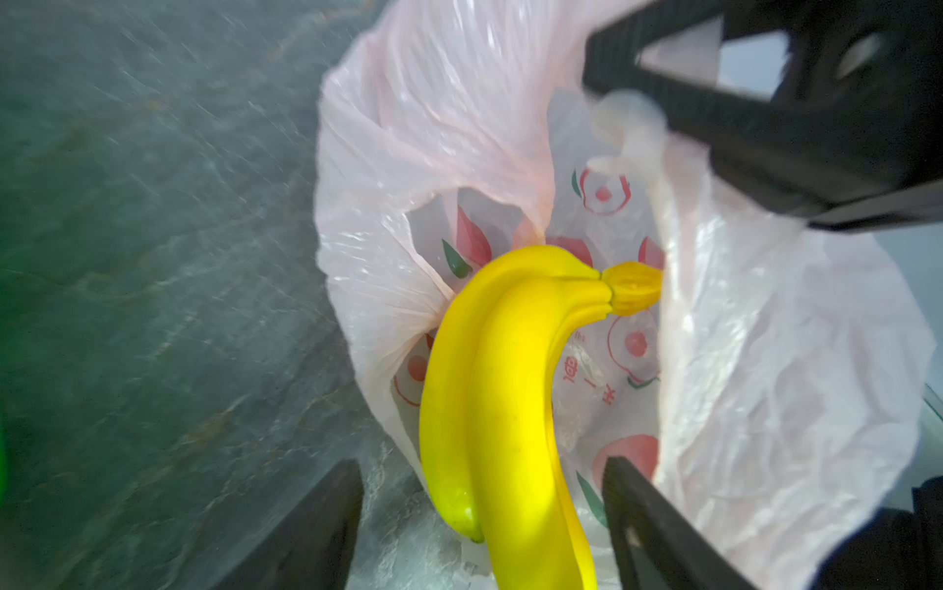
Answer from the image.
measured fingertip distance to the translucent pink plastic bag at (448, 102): 11.5 cm
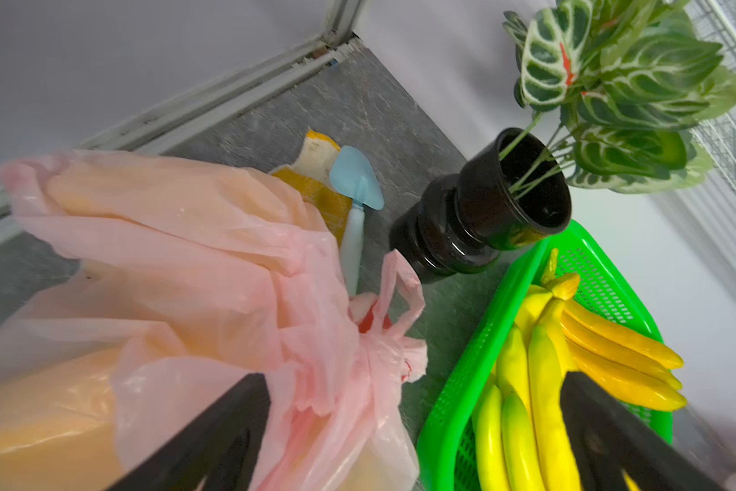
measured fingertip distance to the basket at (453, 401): 17.9 cm
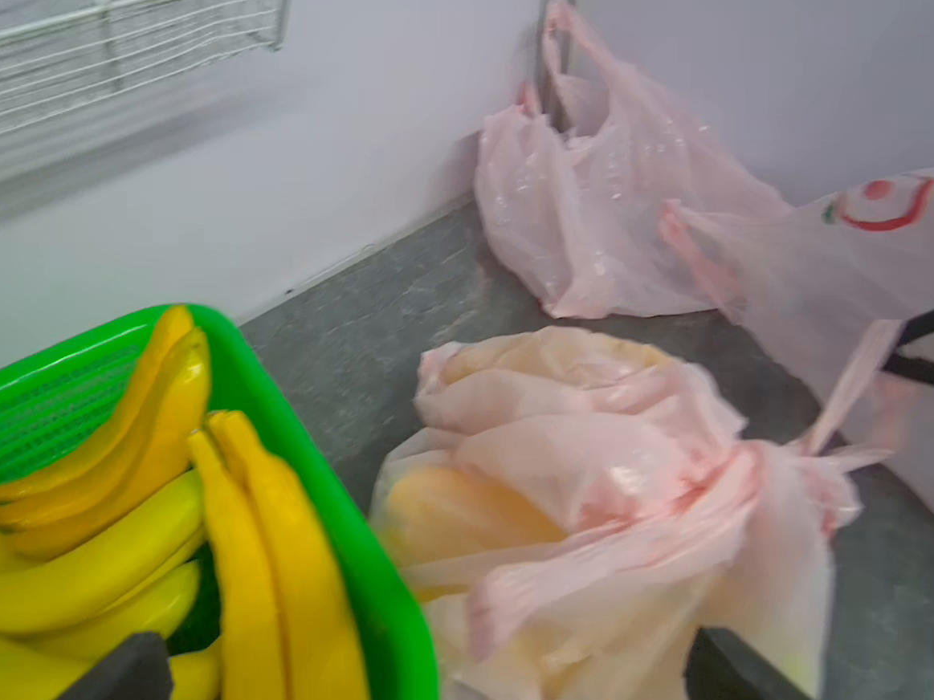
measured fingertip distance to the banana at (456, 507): 20.3 cm
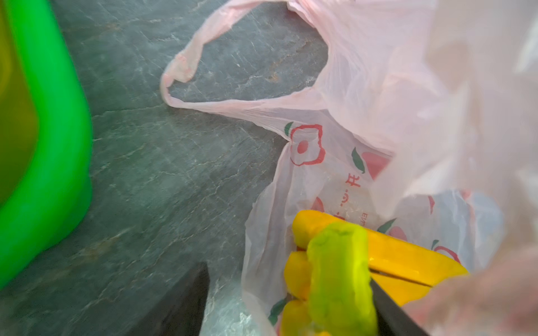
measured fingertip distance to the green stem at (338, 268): 3.8 cm
